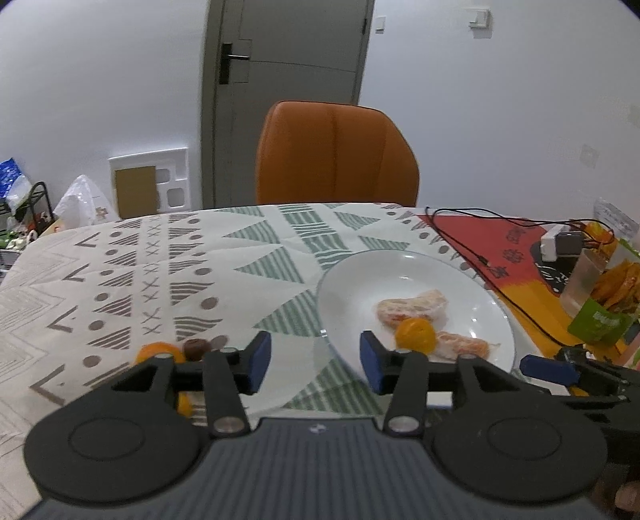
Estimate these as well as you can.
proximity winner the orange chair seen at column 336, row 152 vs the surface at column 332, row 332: surface at column 332, row 332
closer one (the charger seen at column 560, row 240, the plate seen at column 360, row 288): plate
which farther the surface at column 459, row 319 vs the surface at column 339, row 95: surface at column 339, row 95
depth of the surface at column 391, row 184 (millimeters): 805
